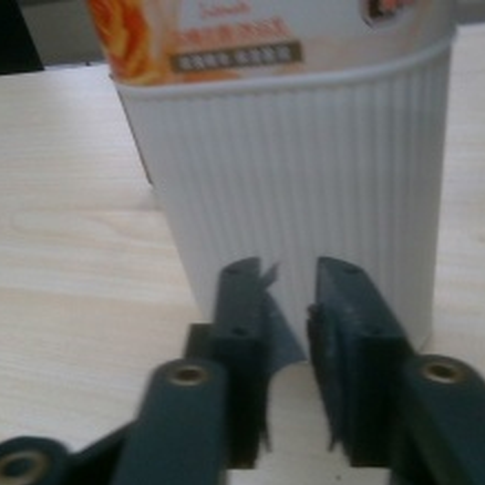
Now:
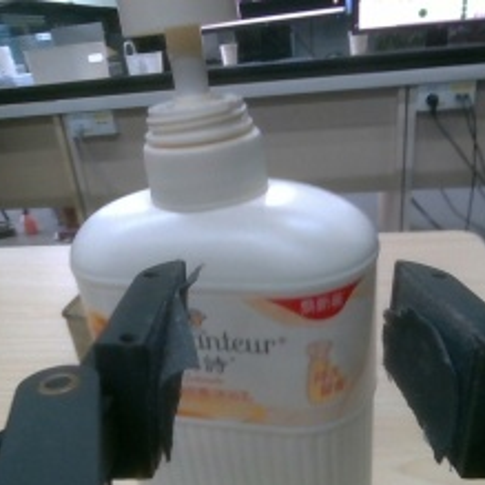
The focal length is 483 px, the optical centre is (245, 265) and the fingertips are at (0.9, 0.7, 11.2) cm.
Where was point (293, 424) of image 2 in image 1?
[343, 65]
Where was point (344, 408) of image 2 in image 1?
[413, 39]
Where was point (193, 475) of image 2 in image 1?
[219, 162]
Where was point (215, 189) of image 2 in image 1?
out of view
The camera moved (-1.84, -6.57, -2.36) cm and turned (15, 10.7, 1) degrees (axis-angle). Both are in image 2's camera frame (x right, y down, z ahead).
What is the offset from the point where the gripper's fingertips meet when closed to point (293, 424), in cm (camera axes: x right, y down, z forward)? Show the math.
Match in image 1: (343, 65)
Lens distortion: small
Without the rotation = (343, 65) rotated by (-15, -10.7, -1) degrees = (245, 203)
Parallax in y = 203 − 424 = -221 px
Pixels from centre = 203 − 265 = -62 px
Depth = (focal length × move down − pixels from centre × move ahead) / parallax = (483 × (-6.57) − (-62) × (-2.36)) / (-221) = (-3173.31 − 146.32) / (-221) = -3319.63 / (-221) = 15.0 cm
Right of the camera = (x − centre x) × depth / focal length = (293 − 245) × 15.0 / 483 = 1.5 cm
Down from the camera = (y − centre y) × depth / focal length = (424 − 265) × 15.0 / 483 = 4.9 cm
Offset = (right, down, depth) − fingertips = (1.5, 4.9, 15.0) − (0.9, 0.7, 11.2) = (0.6, 4.2, 3.8) cm
Between the fingers? no
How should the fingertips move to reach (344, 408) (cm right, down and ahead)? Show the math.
Match in image 1: (413, 39)
Lens distortion: small
Without the rotation = (413, 39) rotated by (-15, -10.7, -1) degrees = (305, 184)
Parallax in y = 184 − 408 = -224 px
Pixels from centre = 184 − 265 = -81 px
Depth = (focal length × move down − pixels from centre × move ahead) / parallax = (483 × (-6.57) − (-81) × (-2.36)) / (-224) = (-3173.31 − 191.16) / (-224) = -3364.47 / (-224) = 15.0 cm
Right of the camera = (x − centre x) × depth / focal length = (344 − 245) × 15.0 / 483 = 3.1 cm
Down from the camera = (y − centre y) × depth / focal length = (408 − 265) × 15.0 / 483 = 4.4 cm
Offset = (right, down, depth) − fingertips = (3.1, 4.4, 15.0) − (0.9, 0.7, 11.2) = (2.2, 3.7, 3.8) cm
Between the fingers? no
